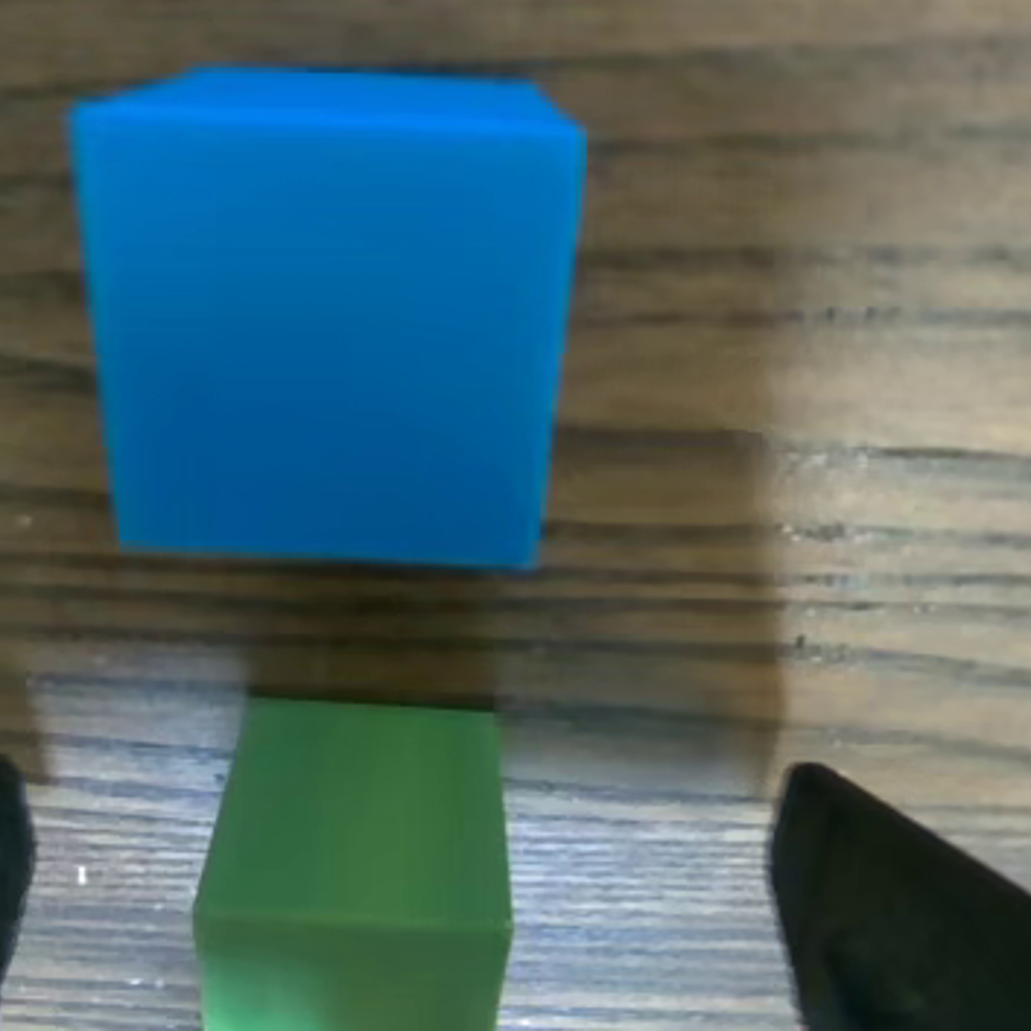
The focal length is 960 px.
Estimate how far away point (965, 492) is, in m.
0.087
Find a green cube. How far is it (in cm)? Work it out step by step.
Position in the image: (351, 828)
Endpoints: (205, 864), (506, 864)
Apparent span = 506 − 205 = 301 px
Physical span ≈ 2.6 cm
Distance = focal length × physical span ÷ apparent span = 960 × 2.6 ÷ 301 = 8.3 cm
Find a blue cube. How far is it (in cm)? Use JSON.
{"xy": [328, 316], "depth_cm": 5.4}
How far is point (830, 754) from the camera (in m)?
0.101
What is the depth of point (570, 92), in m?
0.072
